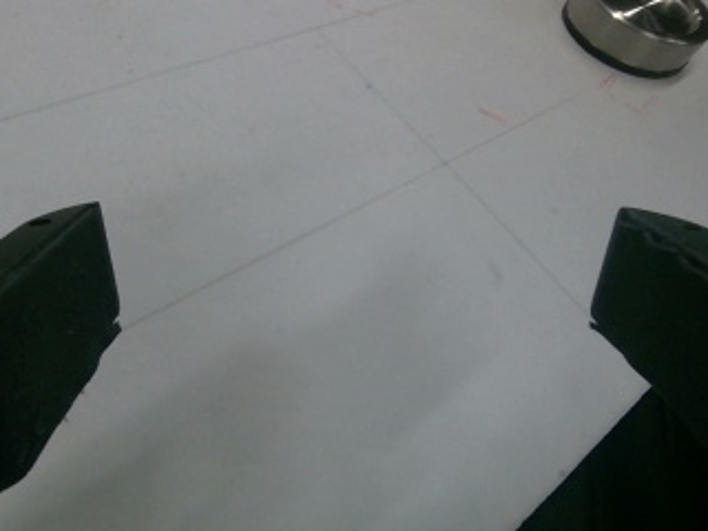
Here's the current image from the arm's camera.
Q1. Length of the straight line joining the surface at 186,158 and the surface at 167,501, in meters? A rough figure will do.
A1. ~0.11 meters

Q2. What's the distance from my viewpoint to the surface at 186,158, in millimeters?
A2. Maybe 166 millimeters.

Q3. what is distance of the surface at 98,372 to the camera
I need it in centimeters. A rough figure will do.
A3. 12 centimeters.

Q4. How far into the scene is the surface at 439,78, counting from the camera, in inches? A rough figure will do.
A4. About 9 inches.

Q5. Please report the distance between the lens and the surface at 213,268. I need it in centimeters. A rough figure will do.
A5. Somewhere near 15 centimeters.

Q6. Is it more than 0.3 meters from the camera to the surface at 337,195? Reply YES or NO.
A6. NO

